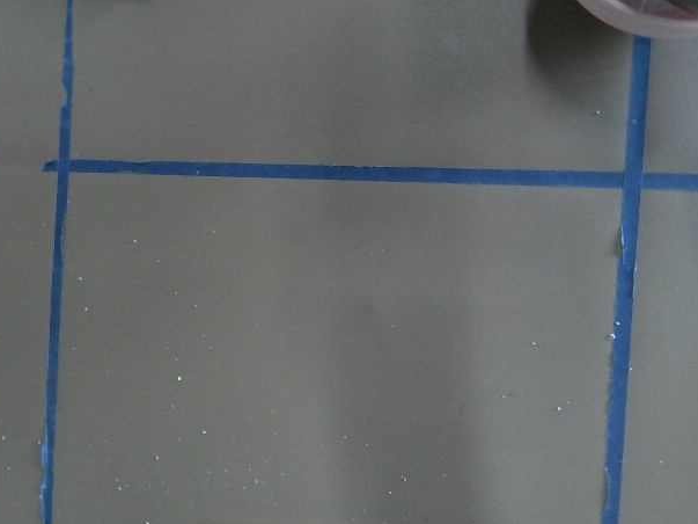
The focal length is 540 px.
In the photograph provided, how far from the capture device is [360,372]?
0.36m

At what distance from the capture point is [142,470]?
0.40 m

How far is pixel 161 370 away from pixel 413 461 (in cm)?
19.3

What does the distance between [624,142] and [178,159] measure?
0.981 ft

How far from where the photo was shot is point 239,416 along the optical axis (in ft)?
1.26

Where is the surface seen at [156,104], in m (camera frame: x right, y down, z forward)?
(-0.141, -0.115, 0.393)

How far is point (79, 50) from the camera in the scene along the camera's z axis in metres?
0.41

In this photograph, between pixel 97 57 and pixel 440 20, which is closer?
pixel 440 20

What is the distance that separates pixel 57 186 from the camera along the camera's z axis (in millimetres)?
414

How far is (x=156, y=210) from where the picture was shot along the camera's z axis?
1.297 ft

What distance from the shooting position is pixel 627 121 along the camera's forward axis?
32.2 centimetres

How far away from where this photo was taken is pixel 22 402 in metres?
0.42

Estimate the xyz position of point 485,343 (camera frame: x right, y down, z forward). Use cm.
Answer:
(8.8, 5.3, 34.4)

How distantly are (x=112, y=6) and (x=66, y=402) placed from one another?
30.3 centimetres

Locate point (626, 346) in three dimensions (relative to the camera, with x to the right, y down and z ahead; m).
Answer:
(0.170, 0.051, 0.325)

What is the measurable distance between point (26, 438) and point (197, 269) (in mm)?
200

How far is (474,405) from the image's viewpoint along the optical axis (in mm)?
347

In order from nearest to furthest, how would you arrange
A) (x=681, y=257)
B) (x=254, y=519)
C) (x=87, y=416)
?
(x=681, y=257), (x=254, y=519), (x=87, y=416)

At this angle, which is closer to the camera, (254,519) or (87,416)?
(254,519)

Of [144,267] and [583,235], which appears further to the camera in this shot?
[144,267]

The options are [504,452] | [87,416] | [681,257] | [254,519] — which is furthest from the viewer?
[87,416]

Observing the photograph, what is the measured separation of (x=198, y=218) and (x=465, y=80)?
8.18 inches

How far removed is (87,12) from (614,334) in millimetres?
437
